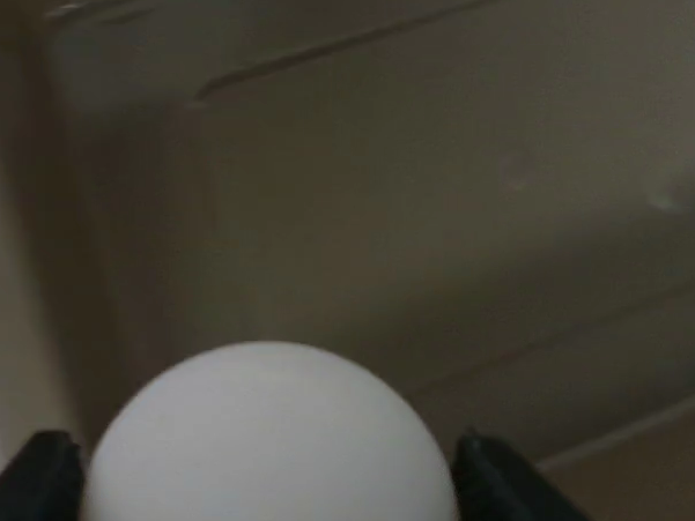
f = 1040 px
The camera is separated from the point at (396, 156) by 29.5 cm.
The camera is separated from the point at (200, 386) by 10.6 cm.
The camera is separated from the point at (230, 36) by 28.2 cm.
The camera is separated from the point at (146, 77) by 27.4 cm.
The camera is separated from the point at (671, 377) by 31.8 cm.
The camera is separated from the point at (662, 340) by 31.8 cm.
